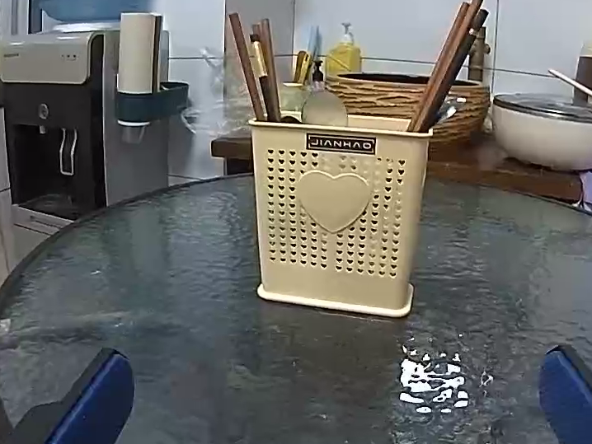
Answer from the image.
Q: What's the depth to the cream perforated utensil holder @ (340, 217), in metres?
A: Approximately 0.400 metres.
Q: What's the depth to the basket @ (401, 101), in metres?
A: Approximately 0.997 metres.
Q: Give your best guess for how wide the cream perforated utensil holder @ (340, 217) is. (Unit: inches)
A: Around 5.2 inches across.
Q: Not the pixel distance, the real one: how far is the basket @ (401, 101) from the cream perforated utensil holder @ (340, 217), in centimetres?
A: Approximately 64.7 centimetres.
